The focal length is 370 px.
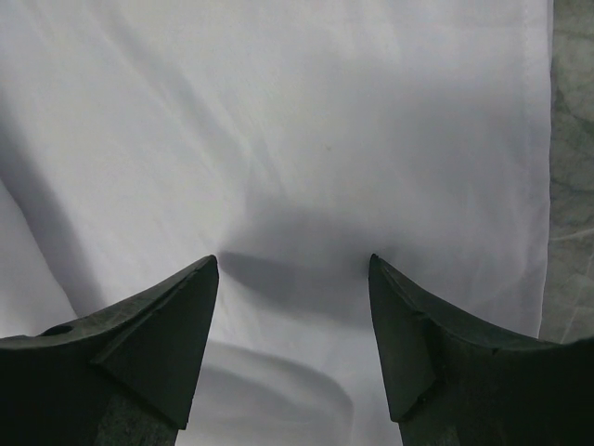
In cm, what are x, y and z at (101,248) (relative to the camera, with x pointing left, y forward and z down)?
(9.8, 17.4, 1.3)

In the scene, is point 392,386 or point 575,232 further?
point 575,232

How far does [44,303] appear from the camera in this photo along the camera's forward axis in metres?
0.161

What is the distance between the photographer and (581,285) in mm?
139

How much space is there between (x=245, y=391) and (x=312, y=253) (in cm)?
9.3

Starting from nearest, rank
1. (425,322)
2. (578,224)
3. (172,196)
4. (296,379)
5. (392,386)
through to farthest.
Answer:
(425,322), (392,386), (578,224), (172,196), (296,379)

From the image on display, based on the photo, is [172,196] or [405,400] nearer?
[405,400]

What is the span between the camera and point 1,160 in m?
0.165

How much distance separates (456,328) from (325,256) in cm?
8.1

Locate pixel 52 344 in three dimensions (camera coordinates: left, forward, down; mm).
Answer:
(43, 61, 21)

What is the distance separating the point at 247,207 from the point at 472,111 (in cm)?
9.1

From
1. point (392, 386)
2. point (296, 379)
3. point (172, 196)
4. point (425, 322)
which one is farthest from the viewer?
point (296, 379)

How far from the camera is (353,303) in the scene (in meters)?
0.160

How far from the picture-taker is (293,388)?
0.186 meters

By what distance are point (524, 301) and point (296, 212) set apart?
0.099 meters

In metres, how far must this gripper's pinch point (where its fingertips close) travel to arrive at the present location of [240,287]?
0.033

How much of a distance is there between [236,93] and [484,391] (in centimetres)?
12.0

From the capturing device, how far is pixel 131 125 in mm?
147

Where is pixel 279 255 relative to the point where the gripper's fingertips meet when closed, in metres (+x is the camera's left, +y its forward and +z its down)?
(0.005, 0.009, -0.003)

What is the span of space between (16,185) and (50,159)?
1.04 inches

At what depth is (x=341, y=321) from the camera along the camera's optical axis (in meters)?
0.165

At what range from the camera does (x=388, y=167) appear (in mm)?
135

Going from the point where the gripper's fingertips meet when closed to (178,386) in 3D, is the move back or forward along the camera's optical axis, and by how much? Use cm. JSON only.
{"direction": "back", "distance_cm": 4.4}

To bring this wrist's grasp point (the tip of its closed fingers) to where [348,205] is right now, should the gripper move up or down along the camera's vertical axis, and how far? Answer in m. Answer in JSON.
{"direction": "up", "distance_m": 0.024}

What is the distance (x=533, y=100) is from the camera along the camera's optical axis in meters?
0.119

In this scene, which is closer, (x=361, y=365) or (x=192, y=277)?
(x=192, y=277)

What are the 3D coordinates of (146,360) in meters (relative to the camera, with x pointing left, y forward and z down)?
(0.037, 0.084, 0.032)
